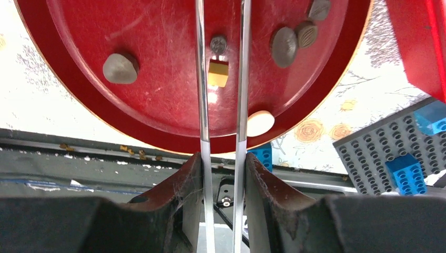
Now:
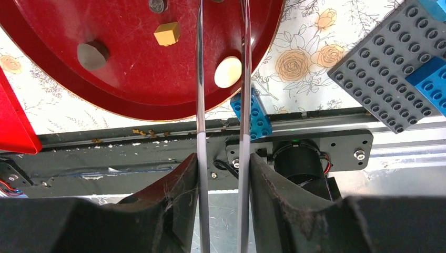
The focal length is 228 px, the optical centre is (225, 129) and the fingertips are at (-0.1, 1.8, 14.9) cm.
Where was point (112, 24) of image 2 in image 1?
[157, 44]
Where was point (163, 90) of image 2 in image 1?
[181, 120]
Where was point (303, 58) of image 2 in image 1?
[320, 128]
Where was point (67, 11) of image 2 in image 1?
[110, 13]
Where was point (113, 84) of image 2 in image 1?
[127, 99]
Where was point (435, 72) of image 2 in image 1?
[409, 166]
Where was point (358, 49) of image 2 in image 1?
[364, 134]
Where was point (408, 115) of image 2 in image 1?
[376, 189]
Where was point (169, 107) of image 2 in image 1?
[179, 137]
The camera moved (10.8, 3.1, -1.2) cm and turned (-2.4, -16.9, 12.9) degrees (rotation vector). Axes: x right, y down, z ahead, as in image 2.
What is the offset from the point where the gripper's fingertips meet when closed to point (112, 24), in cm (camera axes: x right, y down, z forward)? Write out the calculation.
In image 1: (157, 44)
Lens distortion: small
Corrected for the turn = (157, 44) rotated by (2.4, 16.9, -12.9) degrees = (208, 47)
Parallax in x = 208 - 112 = 96 px
Pixels from centre = 208 - 225 = -17 px
Depth = (focal length * move right - pixels from centre * move ahead) / parallax = (228 * 10.8 - (-17) * (-1.2)) / 96 = (2462.4 - 20.4) / 96 = 2442 / 96 = 25.4 cm
Right of the camera ≈ -12.7 cm
Down from the camera ≈ -11.8 cm
Offset = (right, down, depth) - fingertips = (-12.7, -11.8, 25.4) - (-0.1, 1.8, 14.9) = (-12.6, -13.6, 10.5) cm
If I closed now, would that point be between the fingertips? no
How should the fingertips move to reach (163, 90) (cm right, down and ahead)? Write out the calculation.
In image 1: (181, 120)
Lens distortion: small
Corrected for the turn = (181, 120) rotated by (2.4, 16.9, -12.9) degrees = (246, 113)
Parallax in x = 246 - 163 = 83 px
Pixels from centre = 246 - 225 = 21 px
Depth = (focal length * move right - pixels from centre * move ahead) / parallax = (228 * 10.8 - 21 * (-1.2)) / 83 = (2462.4 - (-25.2)) / 83 = 2487.6 / 83 = 30.0 cm
Right of the camera = (x - centre x) * depth / focal length = (163 - 225) * 30.0 / 228 = -8.2 cm
Down from the camera = (y - centre y) * depth / focal length = (90 - 129) * 30.0 / 228 = -5.1 cm
Offset = (right, down, depth) - fingertips = (-8.2, -5.1, 30.0) - (-0.1, 1.8, 14.9) = (-8.1, -6.9, 15.1) cm
If I closed now, would that point be between the fingertips? no
